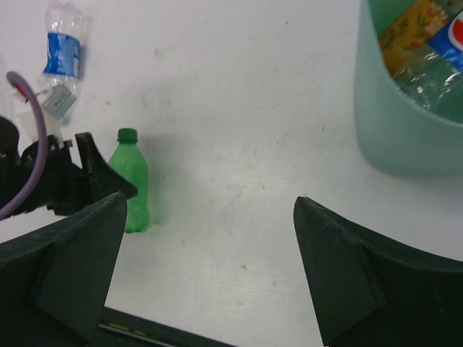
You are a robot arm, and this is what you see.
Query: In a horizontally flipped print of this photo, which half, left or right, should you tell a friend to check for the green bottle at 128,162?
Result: Right.
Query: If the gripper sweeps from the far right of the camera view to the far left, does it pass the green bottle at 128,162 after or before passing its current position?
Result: After.
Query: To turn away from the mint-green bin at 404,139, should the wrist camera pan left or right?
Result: Left.
